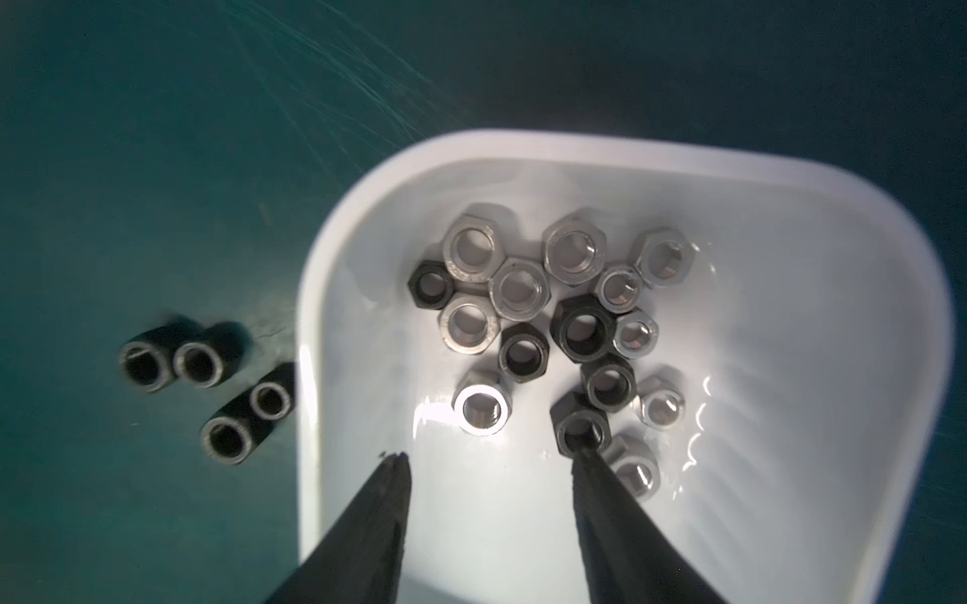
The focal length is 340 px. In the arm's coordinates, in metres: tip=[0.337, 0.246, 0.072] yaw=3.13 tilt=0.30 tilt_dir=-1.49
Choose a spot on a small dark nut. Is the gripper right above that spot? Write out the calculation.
Small dark nut: at (431, 282)
Where the gripper would land: (486, 399)
Offset right in the image ≈ -0.024 m
Offset up in the image ≈ 0.048 m
Image right, in the arm's axes = (cos(yaw), sin(yaw)) = (cos(3.13), sin(3.13)) = (-1.000, 0.012)
Image up, in the arm's axes = (-sin(yaw), cos(yaw)) = (-0.012, -1.000)
Move = offset right × image right + offset up × image up = -0.024 × (-1.000, 0.012) + 0.048 × (-0.012, -1.000) = (0.023, -0.048) m
Target = tip + move = (0.337, 0.246) + (0.023, -0.048) = (0.360, 0.198) m
Length of the move = √(0.023² + (-0.048)²) = 0.053 m
Lined up (within 0.02 m)? 0.053 ≥ 0.02, so no
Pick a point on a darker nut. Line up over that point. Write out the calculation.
Darker nut: at (525, 349)
Where the gripper would land: (486, 399)
Offset right in the image ≈ 0.016 m
Offset up in the image ≈ 0.021 m
Image right, in the arm's axes = (cos(yaw), sin(yaw)) = (cos(3.13), sin(3.13)) = (-1.000, 0.012)
Image up, in the arm's axes = (-sin(yaw), cos(yaw)) = (-0.012, -1.000)
Move = offset right × image right + offset up × image up = 0.016 × (-1.000, 0.012) + 0.021 × (-0.012, -1.000) = (-0.016, -0.021) m
Target = tip + move = (0.337, 0.246) + (-0.016, -0.021) = (0.321, 0.225) m
Length of the move = √((-0.016)² + (-0.021)²) = 0.026 m
Already lined up (within 0.02 m)? 0.026 ≥ 0.02, so no
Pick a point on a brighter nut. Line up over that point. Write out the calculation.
Brighter nut: at (471, 244)
Where the gripper would land: (486, 399)
Offset right in the image ≈ -0.007 m
Offset up in the image ≈ 0.062 m
Image right, in the arm's axes = (cos(yaw), sin(yaw)) = (cos(3.13), sin(3.13)) = (-1.000, 0.012)
Image up, in the arm's axes = (-sin(yaw), cos(yaw)) = (-0.012, -1.000)
Move = offset right × image right + offset up × image up = -0.007 × (-1.000, 0.012) + 0.062 × (-0.012, -1.000) = (0.006, -0.062) m
Target = tip + move = (0.337, 0.246) + (0.006, -0.062) = (0.343, 0.184) m
Length of the move = √(0.006² + (-0.062)²) = 0.062 m
Already lined up (within 0.02 m)? 0.062 ≥ 0.02, so no
